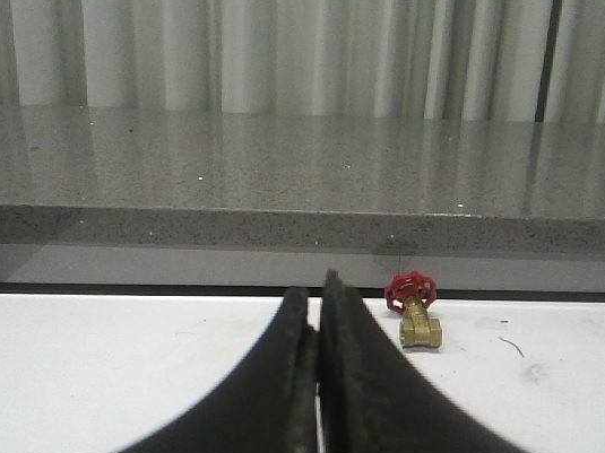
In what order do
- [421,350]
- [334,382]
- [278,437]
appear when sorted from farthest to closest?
1. [421,350]
2. [334,382]
3. [278,437]

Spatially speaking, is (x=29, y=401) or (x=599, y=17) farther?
(x=599, y=17)

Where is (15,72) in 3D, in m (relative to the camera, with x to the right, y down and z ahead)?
(-0.594, -0.320, 1.170)

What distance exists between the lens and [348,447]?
0.077 meters

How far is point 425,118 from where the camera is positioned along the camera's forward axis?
1179mm

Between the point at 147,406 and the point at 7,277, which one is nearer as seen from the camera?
the point at 147,406

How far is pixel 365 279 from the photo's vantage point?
0.596m

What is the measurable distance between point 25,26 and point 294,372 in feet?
4.012

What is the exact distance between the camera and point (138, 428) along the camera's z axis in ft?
1.310

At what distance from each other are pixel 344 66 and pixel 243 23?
227mm

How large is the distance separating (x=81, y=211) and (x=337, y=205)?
0.256 meters

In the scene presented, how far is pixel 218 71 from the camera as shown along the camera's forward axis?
1.184m

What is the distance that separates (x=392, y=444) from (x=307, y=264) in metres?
0.523

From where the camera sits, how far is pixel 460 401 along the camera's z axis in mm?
436

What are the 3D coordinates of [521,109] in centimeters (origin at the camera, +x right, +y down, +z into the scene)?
(47.2, -25.3, 117.0)

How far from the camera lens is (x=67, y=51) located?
45.54 inches

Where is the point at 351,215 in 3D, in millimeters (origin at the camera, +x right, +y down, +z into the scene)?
(49, -11, 559)

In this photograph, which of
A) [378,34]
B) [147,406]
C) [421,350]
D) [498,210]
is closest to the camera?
[147,406]

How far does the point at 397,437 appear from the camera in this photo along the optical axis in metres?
0.066

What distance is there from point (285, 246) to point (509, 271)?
0.240 m

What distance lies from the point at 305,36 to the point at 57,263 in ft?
2.447

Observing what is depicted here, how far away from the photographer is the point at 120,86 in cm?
114.7

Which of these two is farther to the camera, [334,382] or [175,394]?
[175,394]
